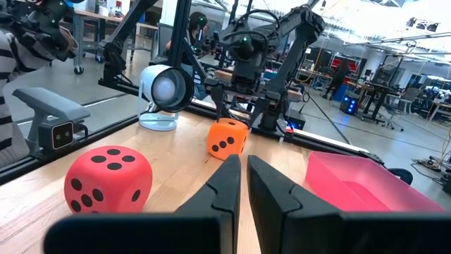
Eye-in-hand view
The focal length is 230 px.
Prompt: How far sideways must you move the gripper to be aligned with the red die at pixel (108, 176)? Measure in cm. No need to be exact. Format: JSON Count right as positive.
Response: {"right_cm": -15}

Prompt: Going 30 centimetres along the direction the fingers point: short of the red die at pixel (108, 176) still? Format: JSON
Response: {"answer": false}

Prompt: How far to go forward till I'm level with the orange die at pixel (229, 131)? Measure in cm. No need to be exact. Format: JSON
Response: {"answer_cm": 38}

